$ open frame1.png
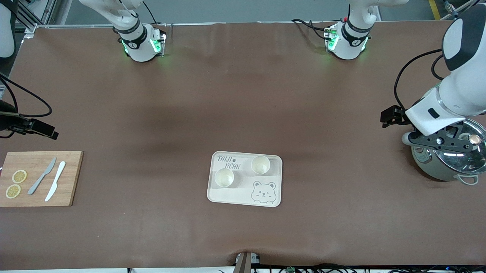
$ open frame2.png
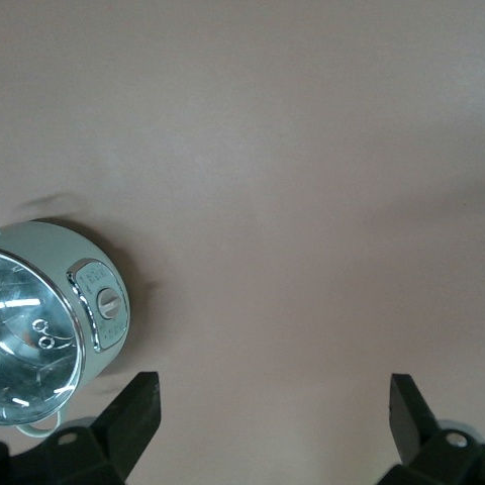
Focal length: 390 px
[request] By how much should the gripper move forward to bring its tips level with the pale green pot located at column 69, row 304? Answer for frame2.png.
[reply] 287 mm
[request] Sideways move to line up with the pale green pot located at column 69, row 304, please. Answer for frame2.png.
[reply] 259 mm to the left
